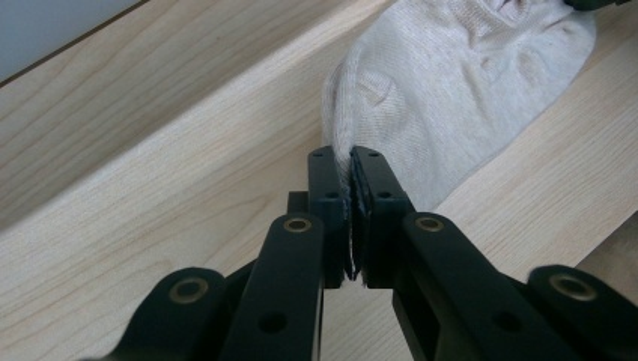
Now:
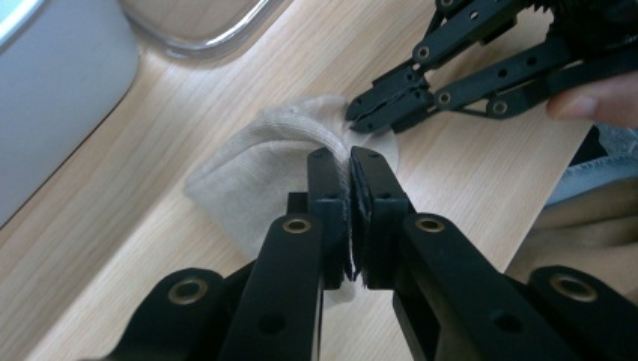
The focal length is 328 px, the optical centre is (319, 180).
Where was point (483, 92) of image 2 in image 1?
moved
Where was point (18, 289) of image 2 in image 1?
[197, 39]
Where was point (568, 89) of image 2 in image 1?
moved
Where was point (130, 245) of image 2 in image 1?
[309, 38]
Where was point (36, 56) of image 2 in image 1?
out of view
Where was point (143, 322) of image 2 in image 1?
on the gripper
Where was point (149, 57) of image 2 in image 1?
out of view
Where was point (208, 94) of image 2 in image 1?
out of view
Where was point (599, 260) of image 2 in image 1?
out of view
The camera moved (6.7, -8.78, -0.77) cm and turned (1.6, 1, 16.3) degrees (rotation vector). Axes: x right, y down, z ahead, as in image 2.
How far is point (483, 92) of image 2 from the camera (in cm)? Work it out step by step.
In image 1: it moved, so can't triangulate
Depth ≈ 13.4 cm
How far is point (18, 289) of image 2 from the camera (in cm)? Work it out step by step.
In image 1: (197, 39)
Lens distortion: small
Without the rotation = (197, 39) rotated by (-1.6, -1, -16.3) degrees = (158, 89)
Parallax in y = 89 − 289 = -200 px
Pixels from centre = 89 − 180 = -91 px
Depth = (focal length × move down − pixels from centre × move ahead) / parallax = (328 × (-8.78) − (-91) × (-0.77)) / (-200) = (-2879.84 − 70.07) / (-200) = -2949.91 / (-200) = 14.7 cm
